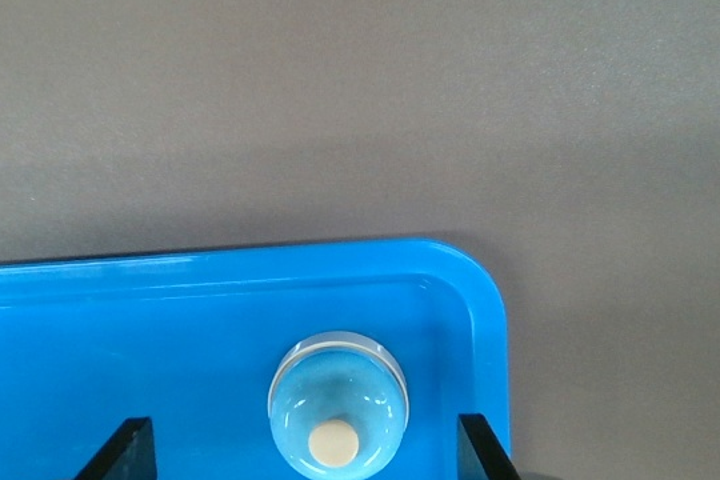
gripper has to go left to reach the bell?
no

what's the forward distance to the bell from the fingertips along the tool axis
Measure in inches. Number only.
1.6

